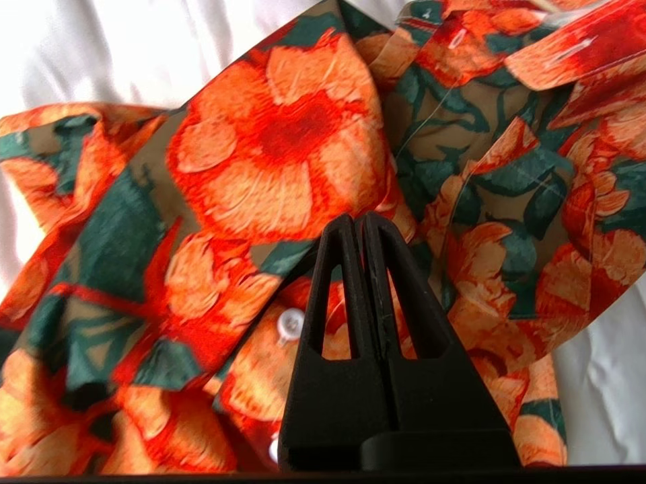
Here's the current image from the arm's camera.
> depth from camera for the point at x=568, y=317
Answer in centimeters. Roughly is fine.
24 cm
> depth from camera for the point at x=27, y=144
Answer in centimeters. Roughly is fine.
20 cm
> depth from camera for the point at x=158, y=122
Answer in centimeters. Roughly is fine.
21 cm
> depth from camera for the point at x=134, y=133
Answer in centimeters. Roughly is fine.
21 cm
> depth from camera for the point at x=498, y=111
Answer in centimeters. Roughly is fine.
24 cm
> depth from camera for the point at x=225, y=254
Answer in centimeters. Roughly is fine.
19 cm
